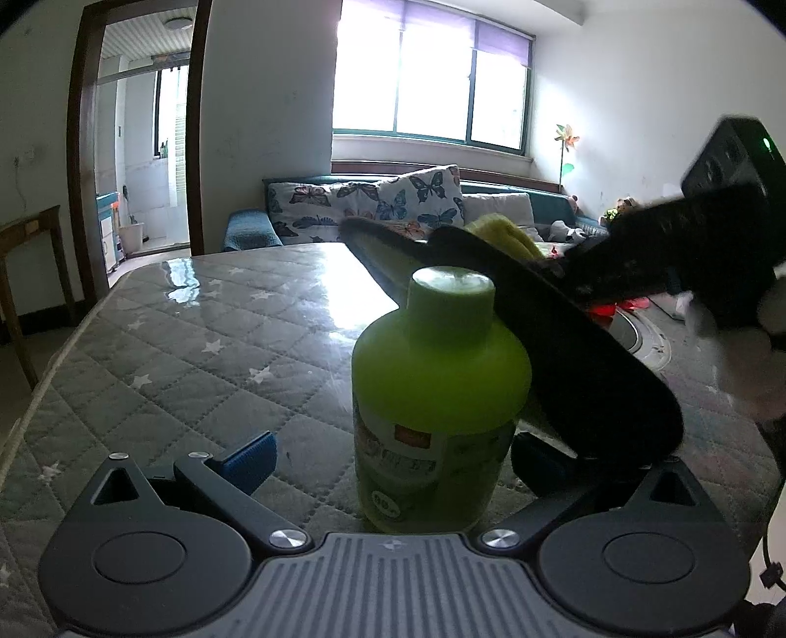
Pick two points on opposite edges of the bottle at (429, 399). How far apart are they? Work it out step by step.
True size ≈ 5.7 cm
Edge pixels: (353, 402), (526, 397)
Size in pixels = sqrt((526 - 353)^2 + (402 - 397)^2) = 173 px
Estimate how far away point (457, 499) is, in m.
0.120
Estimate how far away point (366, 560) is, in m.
0.057
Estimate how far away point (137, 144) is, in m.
2.736
